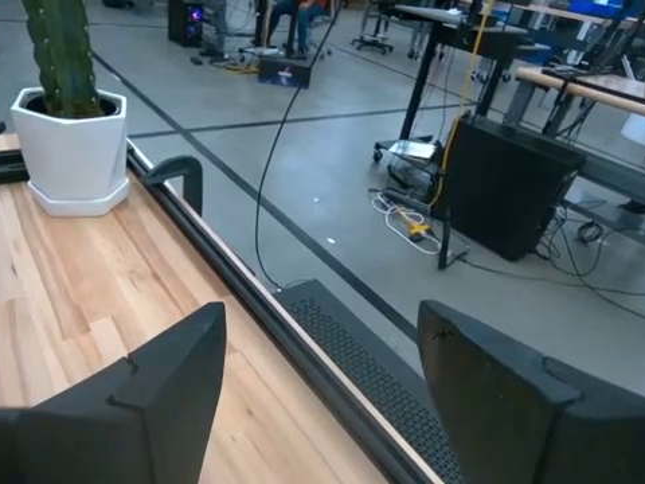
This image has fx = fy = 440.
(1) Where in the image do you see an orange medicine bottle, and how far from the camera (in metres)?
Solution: Not in frame
(2) which one is more distant pixel x=551, y=300 or the white pot
Solution: pixel x=551, y=300
